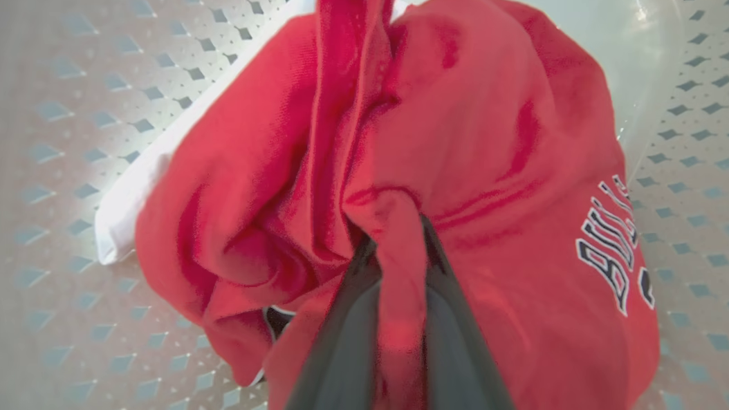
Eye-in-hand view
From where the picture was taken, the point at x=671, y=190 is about 16 centimeters away.
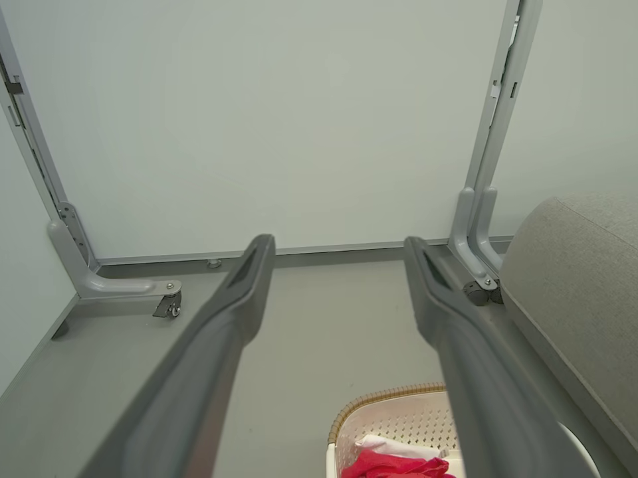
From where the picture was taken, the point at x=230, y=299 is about 8 centimeters away.
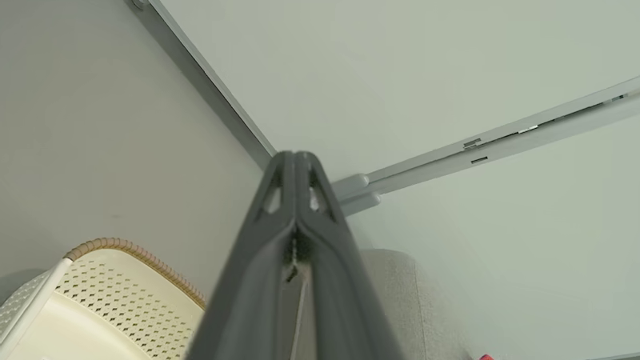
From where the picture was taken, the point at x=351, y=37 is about 73 centimeters away.
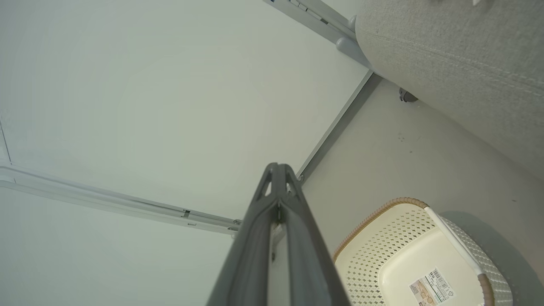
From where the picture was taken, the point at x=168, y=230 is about 91 centimeters away.
